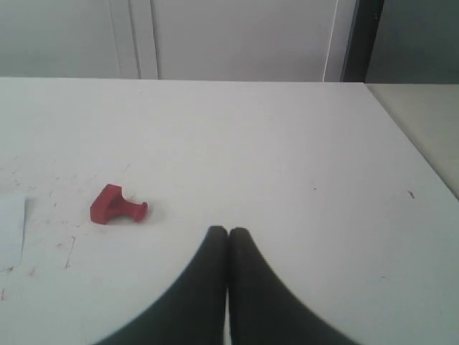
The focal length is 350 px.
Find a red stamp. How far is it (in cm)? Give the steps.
Location: (116, 205)
Edges: (116, 185), (119, 217)
Apparent size = √((119 - 116)² + (217 - 185)²) = 32 px
Real size ≈ 3.5 cm
Depth = focal length × real size / apparent size = 350 × 3.5 / 32 = 38.3 cm
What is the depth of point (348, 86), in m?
0.679
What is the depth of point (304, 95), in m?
0.650
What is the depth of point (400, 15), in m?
0.823
